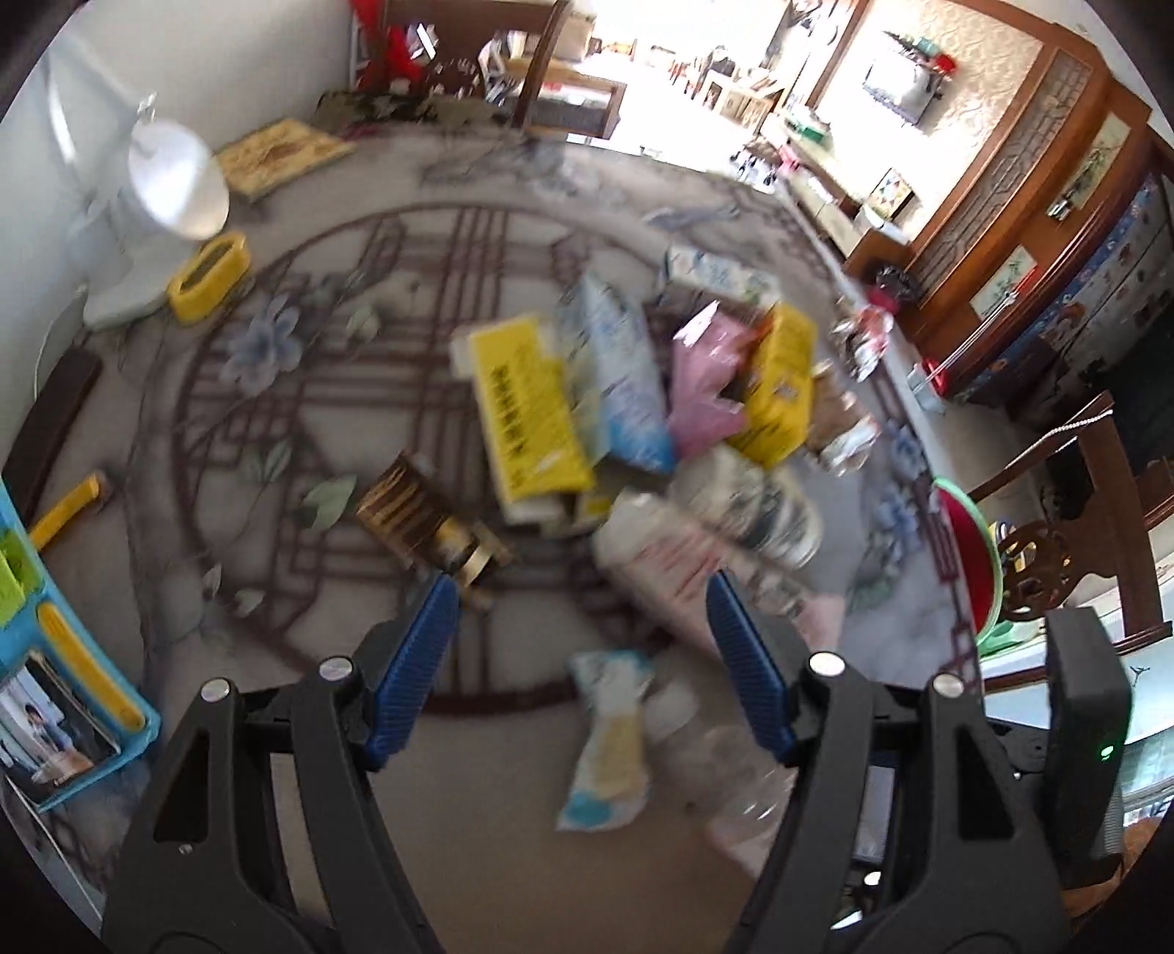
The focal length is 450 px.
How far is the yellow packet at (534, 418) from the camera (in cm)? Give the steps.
Physical size: about 4.7 cm
Edges: (482, 436), (570, 407)
Size in the image = sqrt((570 - 482)^2 + (436 - 407)^2) = 93 px
Distance = focal length * physical size / size in the image = 450 * 4.7 / 93 = 22.7 cm
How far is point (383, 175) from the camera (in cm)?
39.2
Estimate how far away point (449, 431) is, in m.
0.264
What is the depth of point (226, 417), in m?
0.229
